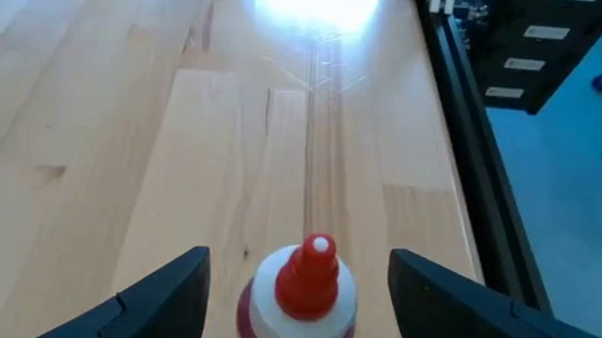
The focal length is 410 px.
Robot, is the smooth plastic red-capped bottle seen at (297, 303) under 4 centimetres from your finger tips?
Yep.
